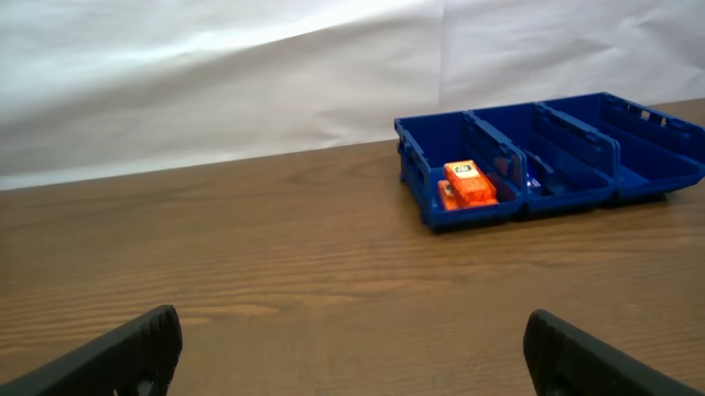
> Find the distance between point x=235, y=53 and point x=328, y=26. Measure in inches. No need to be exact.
6 inches.
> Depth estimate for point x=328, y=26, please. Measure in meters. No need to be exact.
0.52 meters.
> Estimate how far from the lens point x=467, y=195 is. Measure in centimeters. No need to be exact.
38 centimeters.
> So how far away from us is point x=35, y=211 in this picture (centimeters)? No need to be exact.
54 centimeters.
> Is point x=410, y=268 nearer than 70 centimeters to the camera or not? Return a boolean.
True
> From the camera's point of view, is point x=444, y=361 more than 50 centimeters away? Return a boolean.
False
